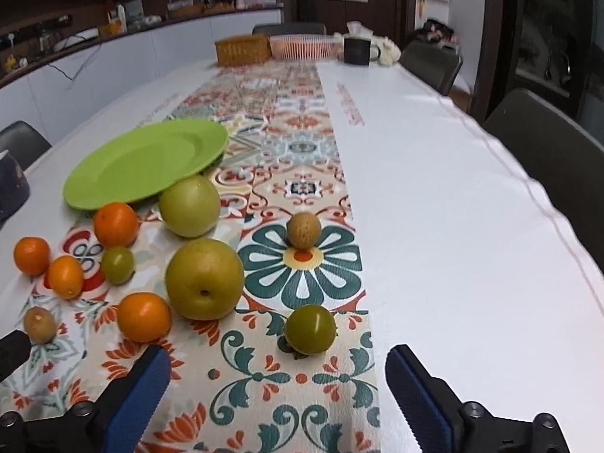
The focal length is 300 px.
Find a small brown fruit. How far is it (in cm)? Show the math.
Pixel: (304, 229)
Endpoints: (304, 212), (304, 249)
Span in pixels = 249 - 212 = 37 px
True span: about 2.7 cm
Depth = focal length * true span / span in pixels = 300 * 2.7 / 37 = 21.9 cm
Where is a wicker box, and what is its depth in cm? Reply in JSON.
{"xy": [243, 49], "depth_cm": 76.9}
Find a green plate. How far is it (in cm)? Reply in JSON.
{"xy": [138, 164], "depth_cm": 33.7}
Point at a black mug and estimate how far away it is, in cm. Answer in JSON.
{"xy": [355, 46], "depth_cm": 71.9}
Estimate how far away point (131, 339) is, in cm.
16.3
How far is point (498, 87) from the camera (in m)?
1.242
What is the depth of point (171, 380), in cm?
15.8
